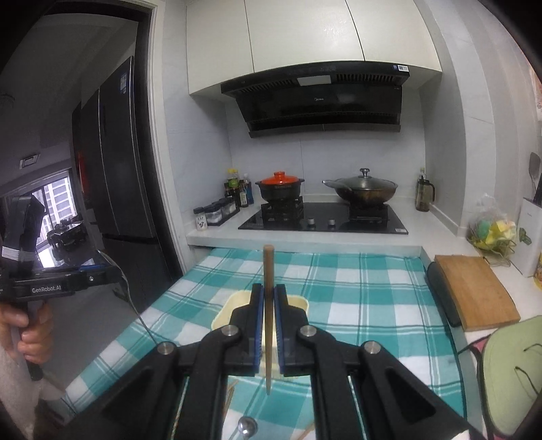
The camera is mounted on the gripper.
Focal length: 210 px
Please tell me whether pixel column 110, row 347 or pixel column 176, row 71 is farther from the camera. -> Farther: pixel column 176, row 71
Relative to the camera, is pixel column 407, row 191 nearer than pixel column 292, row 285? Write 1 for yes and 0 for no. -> 0
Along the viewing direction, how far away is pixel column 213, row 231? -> I'd estimate 97.6 centimeters.
